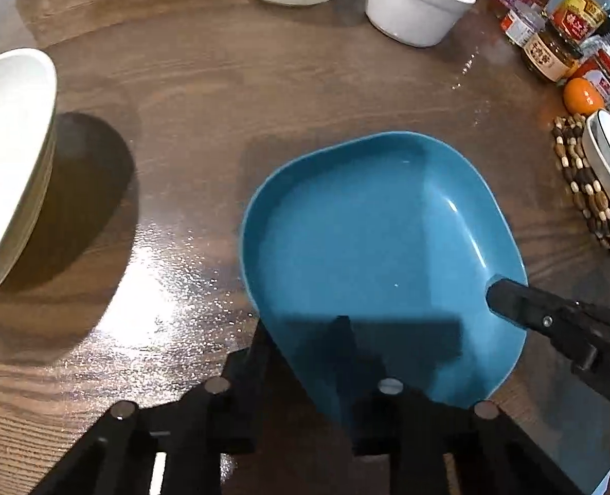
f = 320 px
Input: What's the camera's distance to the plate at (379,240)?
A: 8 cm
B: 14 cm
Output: B
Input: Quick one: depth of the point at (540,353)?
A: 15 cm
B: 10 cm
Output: A
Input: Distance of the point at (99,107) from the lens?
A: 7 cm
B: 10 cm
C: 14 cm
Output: C
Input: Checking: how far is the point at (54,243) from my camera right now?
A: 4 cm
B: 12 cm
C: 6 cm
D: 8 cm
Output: B
